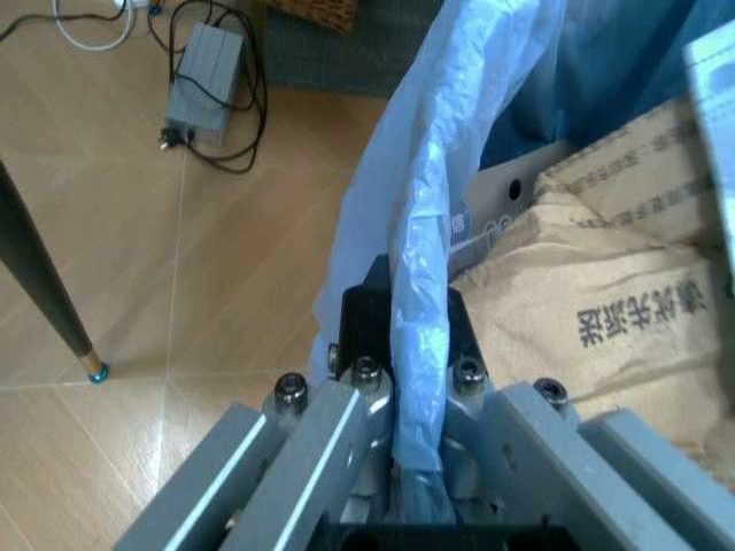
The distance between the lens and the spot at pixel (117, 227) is 81.9 cm.
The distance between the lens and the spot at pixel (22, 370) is 69.6 cm.
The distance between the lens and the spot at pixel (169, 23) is 102.0 cm.
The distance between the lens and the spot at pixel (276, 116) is 100.0 cm.
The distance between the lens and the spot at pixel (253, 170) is 93.6 cm.
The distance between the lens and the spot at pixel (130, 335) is 75.6 cm.
